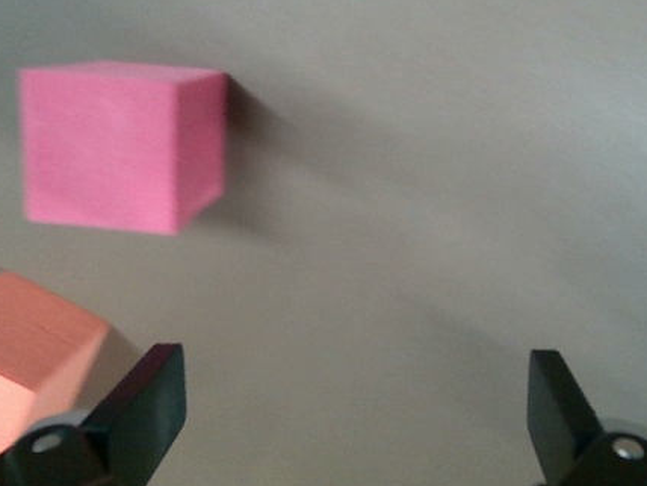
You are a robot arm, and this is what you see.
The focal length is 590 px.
**A scanner reads this picture one horizontal line at a time, beginning with the top line. Which of the red block at <2, 356> or the deep pink foam cube at <123, 137> does it reach first?
A. the deep pink foam cube B. the red block**
A. the deep pink foam cube

**Would the red block at <2, 356> survive a crop that discards everything to the right of the gripper?
A. no B. yes**
B. yes

**When passing the red block at <2, 356> over to the deep pink foam cube at <123, 137>, does the object travel rightward in the photo?
A. yes B. no**
A. yes

